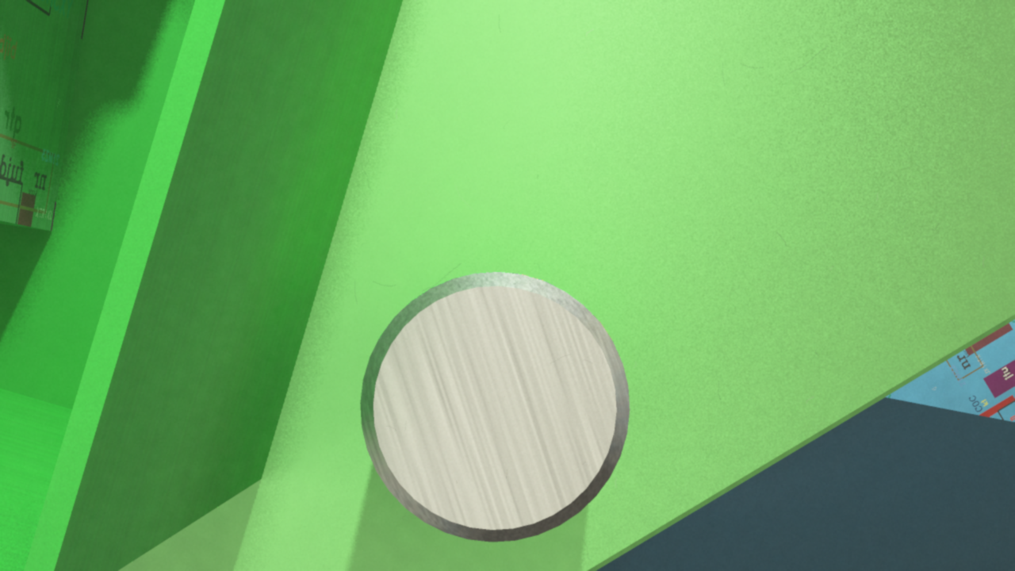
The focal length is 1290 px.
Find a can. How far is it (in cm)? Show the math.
Position in the image: (495, 407)
Endpoints: (435, 526), (555, 286)
Span in the image = √((555 - 435)² + (526 - 286)²) = 268 px
Actual span ≈ 7.3 cm
Distance from the camera = focal length · actual span / span in the image = 1290 · 7.3 / 268 = 35.1 cm
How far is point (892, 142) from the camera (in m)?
0.46
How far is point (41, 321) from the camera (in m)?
0.46
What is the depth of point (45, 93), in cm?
43.4
